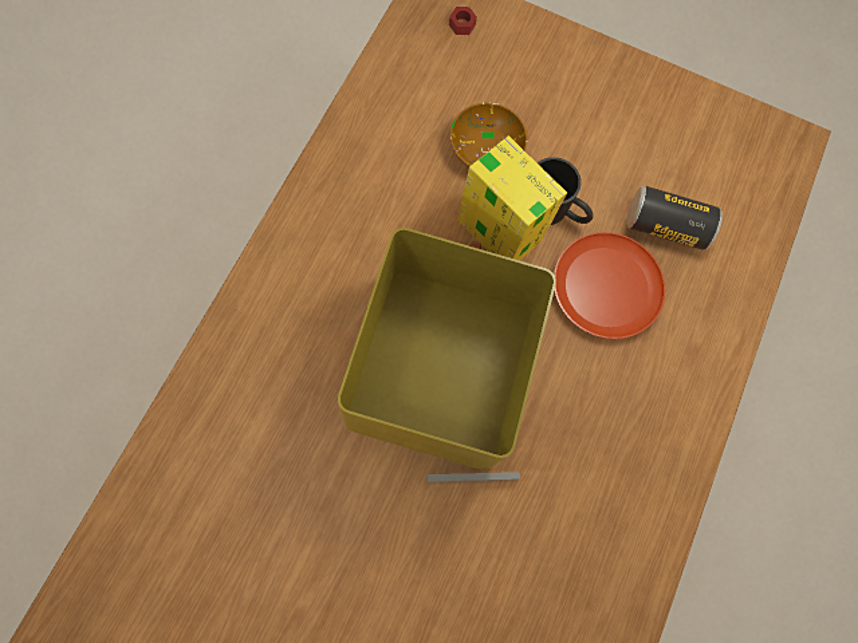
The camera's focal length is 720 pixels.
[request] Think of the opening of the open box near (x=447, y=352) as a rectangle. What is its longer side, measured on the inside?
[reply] 24 centimeters.
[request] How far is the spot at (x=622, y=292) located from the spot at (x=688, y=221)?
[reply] 14 centimeters.
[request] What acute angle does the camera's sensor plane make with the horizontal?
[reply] 17°.
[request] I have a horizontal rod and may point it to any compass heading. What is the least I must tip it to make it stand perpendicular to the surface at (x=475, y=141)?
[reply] 90°.
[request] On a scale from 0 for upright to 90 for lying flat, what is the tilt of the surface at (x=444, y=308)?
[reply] 90°.
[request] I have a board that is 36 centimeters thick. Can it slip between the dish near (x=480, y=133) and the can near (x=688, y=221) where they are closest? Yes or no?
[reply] No.
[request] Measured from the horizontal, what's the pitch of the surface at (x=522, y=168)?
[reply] 0°.
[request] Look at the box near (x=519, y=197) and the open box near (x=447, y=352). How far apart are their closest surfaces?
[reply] 5 centimeters.
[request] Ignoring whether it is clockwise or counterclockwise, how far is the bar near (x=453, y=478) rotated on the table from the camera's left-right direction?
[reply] 2°.
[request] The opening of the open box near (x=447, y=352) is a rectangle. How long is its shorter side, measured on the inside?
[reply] 21 centimeters.
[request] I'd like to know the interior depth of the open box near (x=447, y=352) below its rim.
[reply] 15 centimeters.
